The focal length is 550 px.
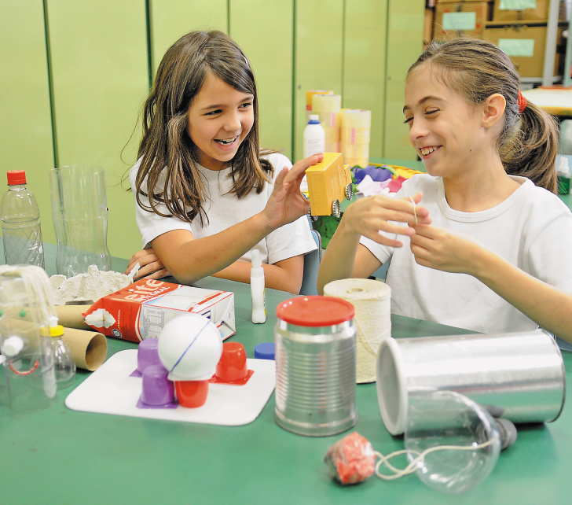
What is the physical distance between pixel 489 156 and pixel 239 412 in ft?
2.74

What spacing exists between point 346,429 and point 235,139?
37.0 inches

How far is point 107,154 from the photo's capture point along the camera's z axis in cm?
256

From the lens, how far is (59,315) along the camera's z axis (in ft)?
3.50

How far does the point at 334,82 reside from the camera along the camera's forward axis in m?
4.07

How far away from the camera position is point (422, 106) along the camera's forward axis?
1.21m

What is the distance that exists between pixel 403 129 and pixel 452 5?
117 centimetres

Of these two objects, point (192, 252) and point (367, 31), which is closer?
point (192, 252)

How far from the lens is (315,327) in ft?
2.27

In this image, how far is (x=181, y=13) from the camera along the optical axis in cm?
274

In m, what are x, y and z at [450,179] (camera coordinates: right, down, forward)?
(0.39, -0.17, 1.31)

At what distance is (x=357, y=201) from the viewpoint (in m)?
1.07

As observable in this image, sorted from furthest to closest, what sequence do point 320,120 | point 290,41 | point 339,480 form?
point 290,41
point 320,120
point 339,480

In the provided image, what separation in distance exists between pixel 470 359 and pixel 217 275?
916 mm

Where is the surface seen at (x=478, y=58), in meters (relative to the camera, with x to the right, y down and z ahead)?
(0.43, -0.43, 1.22)

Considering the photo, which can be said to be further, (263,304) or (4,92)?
(4,92)

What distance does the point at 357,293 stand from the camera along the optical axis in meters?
0.84

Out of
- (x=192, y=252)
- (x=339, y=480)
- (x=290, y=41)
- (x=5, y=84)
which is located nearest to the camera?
(x=339, y=480)

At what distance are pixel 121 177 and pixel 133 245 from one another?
35 cm

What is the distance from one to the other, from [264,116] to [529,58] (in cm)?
287

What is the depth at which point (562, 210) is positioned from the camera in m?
1.18

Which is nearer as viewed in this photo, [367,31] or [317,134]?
[317,134]

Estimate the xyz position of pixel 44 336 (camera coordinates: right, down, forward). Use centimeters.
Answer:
(-36, 12, 82)
